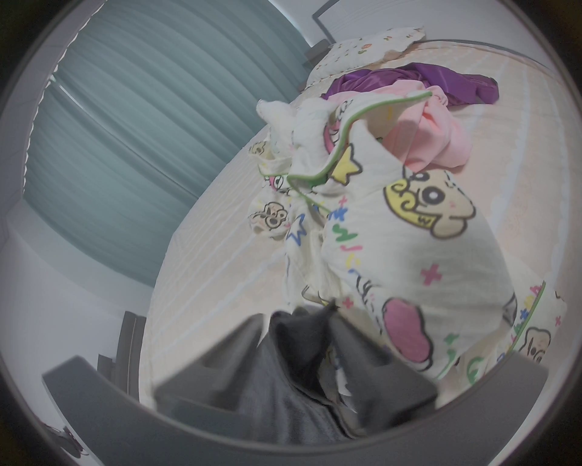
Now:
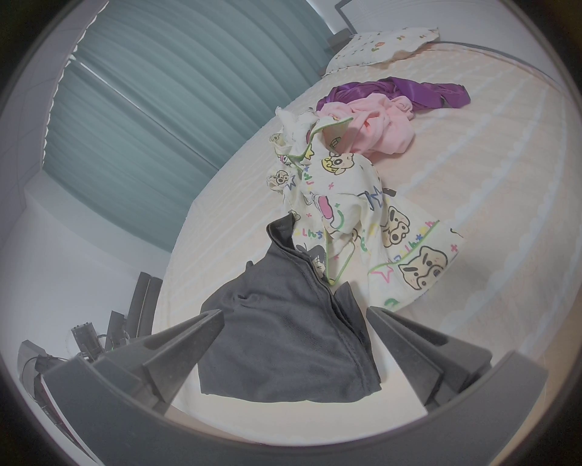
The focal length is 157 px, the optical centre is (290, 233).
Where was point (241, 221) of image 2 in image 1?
[220, 274]
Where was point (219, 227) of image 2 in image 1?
[194, 278]
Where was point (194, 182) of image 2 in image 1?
[174, 212]
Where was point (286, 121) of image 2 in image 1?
[275, 116]
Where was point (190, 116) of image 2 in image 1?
[166, 142]
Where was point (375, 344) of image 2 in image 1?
out of view
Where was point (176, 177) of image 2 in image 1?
[155, 208]
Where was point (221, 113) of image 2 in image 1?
[199, 137]
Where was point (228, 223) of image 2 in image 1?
[205, 273]
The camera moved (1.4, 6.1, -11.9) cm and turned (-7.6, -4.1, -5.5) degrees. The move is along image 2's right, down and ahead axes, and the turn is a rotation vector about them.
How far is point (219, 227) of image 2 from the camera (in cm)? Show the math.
Match in image 1: (194, 278)
Lens distortion: too large to triangulate
Depth ≈ 50.9 cm
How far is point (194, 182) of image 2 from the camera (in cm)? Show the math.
Match in image 1: (174, 212)
Lens distortion: too large to triangulate
Depth ≈ 151.4 cm
